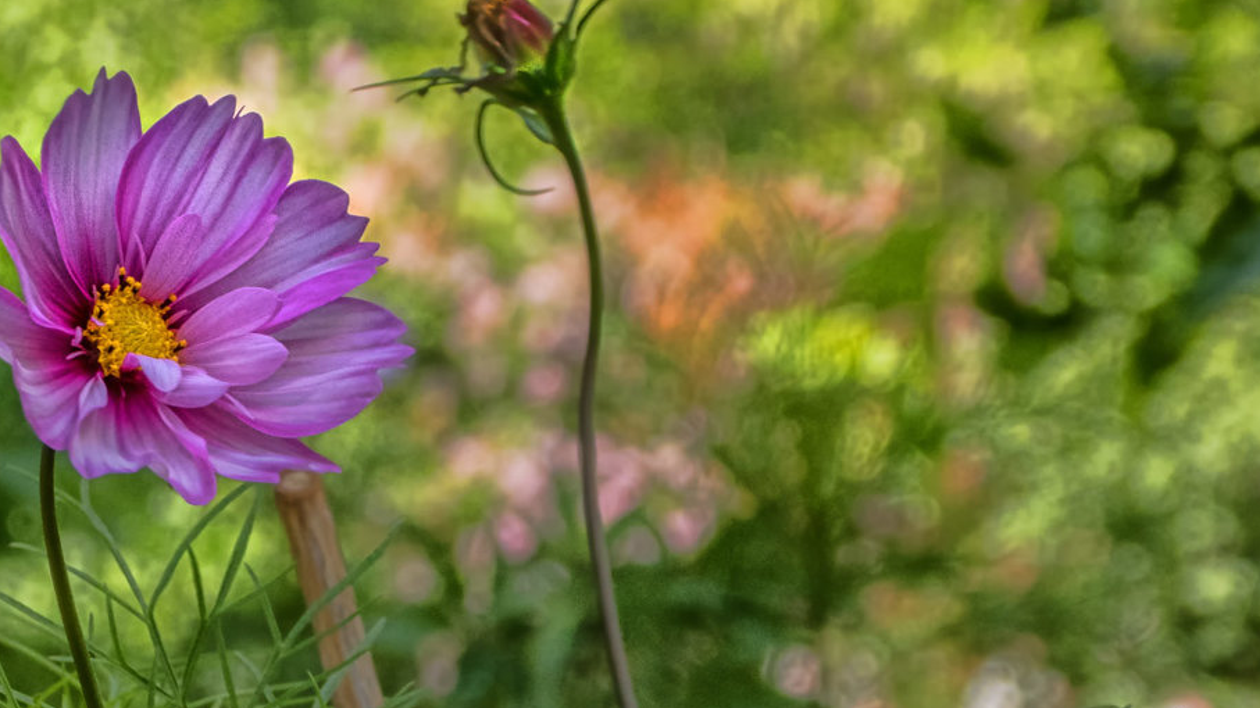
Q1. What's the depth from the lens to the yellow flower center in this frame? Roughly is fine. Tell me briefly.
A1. 330 mm or so.

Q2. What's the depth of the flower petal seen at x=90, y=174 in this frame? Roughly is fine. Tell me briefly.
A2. 332 mm or so.

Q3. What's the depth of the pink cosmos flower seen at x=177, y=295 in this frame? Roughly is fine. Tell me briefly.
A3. 340 mm or so.

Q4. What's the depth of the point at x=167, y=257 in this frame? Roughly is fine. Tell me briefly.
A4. 339 mm or so.

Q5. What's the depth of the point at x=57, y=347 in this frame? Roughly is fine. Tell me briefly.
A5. 327 mm or so.

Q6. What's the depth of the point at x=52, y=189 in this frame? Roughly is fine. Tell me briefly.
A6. 326 mm or so.

